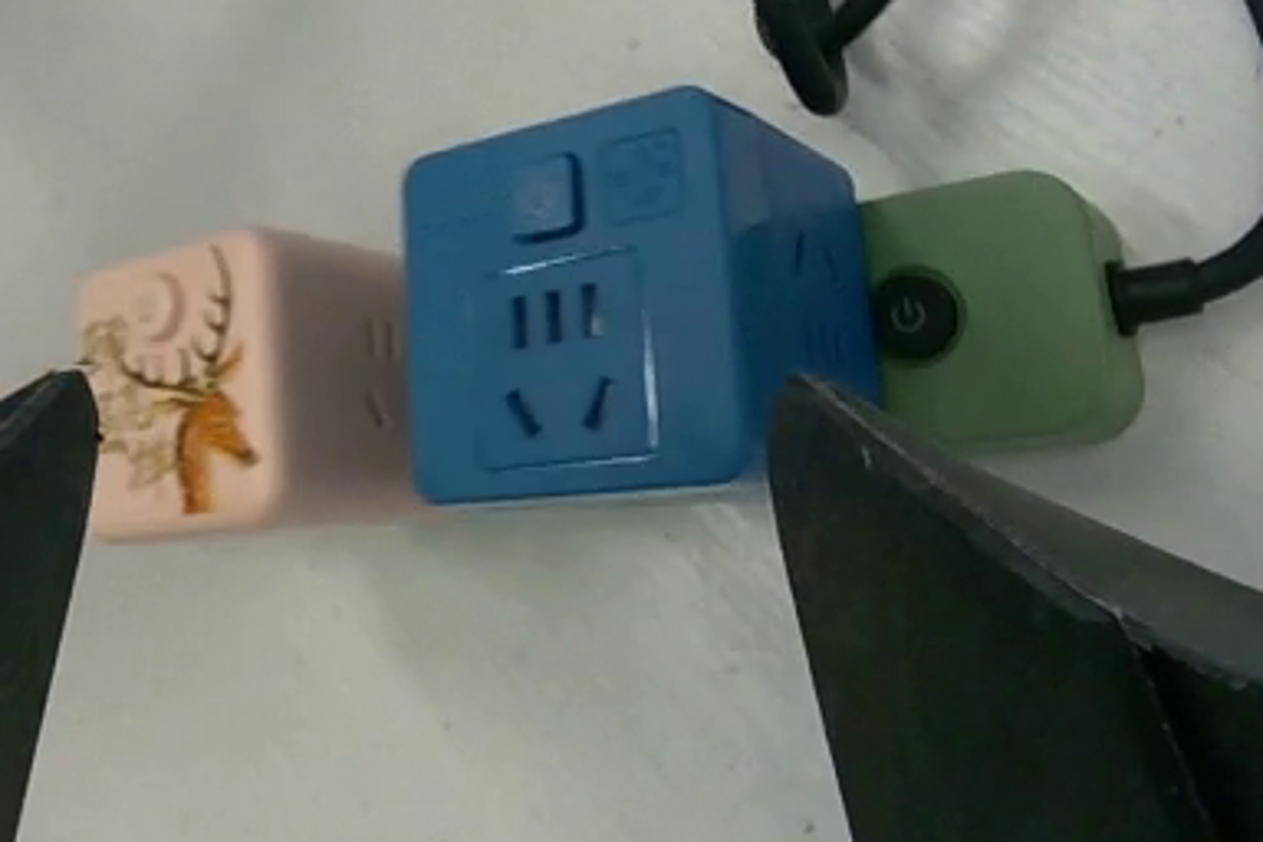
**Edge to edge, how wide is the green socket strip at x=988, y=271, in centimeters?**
3.7 centimeters

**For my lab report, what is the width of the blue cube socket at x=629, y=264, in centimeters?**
8.0 centimeters

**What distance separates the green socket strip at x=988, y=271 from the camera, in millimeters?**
222 millimeters

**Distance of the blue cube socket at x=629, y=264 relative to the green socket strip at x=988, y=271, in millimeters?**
72 millimeters

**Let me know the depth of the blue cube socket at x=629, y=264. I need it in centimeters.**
19.3 centimeters

